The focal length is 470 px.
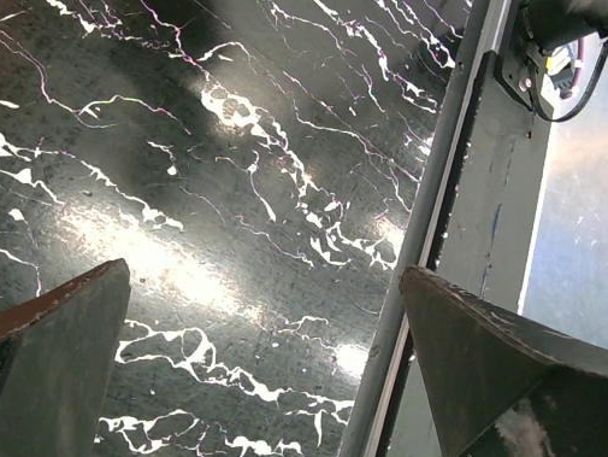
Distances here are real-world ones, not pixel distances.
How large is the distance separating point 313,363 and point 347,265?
77 mm

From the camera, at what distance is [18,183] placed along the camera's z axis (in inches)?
9.36

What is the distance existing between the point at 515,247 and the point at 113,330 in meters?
0.44

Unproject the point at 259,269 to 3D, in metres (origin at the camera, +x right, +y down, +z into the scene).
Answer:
(-0.030, 0.027, 0.316)

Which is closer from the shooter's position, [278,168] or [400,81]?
[278,168]

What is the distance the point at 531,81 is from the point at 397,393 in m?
0.38

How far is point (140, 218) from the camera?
0.897 feet

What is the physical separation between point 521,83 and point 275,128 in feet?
1.08

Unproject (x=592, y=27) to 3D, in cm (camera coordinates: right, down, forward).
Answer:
(29.5, -20.6, 48.9)

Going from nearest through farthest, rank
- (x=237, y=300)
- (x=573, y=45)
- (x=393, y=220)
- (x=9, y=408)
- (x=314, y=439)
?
(x=9, y=408) < (x=237, y=300) < (x=314, y=439) < (x=393, y=220) < (x=573, y=45)

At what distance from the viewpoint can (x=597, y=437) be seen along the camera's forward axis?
0.07 metres

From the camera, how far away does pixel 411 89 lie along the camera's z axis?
1.398ft

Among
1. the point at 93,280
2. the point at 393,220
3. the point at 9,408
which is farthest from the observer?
the point at 393,220

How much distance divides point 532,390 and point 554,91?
22.90 inches

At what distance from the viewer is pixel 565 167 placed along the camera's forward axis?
0.56m

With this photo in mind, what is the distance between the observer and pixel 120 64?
27.6cm

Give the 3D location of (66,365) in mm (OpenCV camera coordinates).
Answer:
(-52, 30, 101)

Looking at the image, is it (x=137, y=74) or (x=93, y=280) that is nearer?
(x=93, y=280)

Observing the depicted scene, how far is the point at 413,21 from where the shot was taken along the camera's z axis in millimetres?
439

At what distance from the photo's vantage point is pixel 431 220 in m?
0.43

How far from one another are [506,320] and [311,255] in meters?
0.24

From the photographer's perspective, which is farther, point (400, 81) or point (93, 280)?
point (400, 81)

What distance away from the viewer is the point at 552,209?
0.53m
